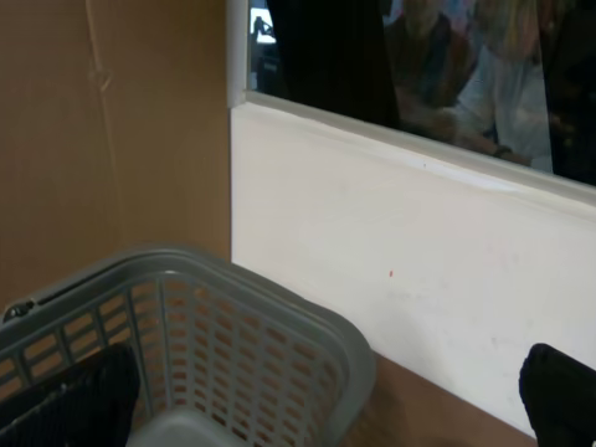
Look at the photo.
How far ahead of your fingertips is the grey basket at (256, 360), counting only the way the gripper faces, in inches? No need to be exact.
10 in.
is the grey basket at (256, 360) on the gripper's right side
No.
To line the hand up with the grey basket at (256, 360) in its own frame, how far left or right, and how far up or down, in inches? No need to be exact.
Left 3 in, down 10 in.
